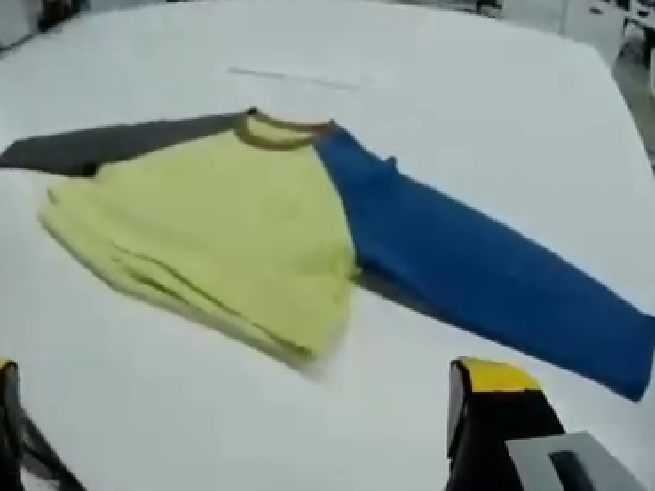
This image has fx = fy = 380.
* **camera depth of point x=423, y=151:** 41.9 cm
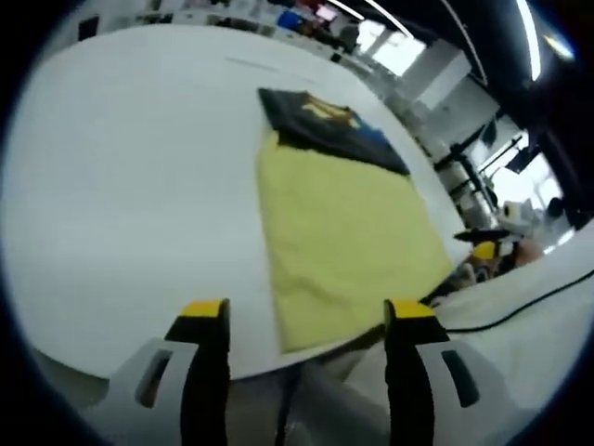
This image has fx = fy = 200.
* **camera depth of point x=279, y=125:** 23.4 cm
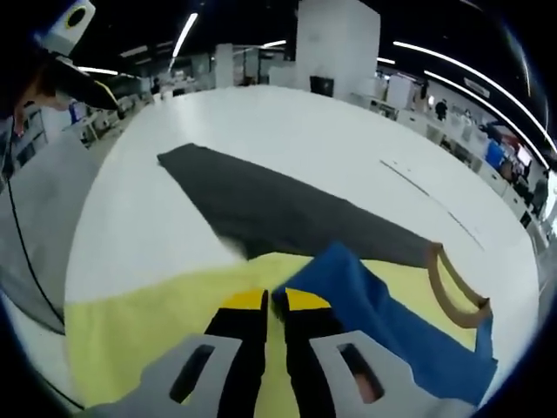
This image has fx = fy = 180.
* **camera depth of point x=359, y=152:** 34.6 cm
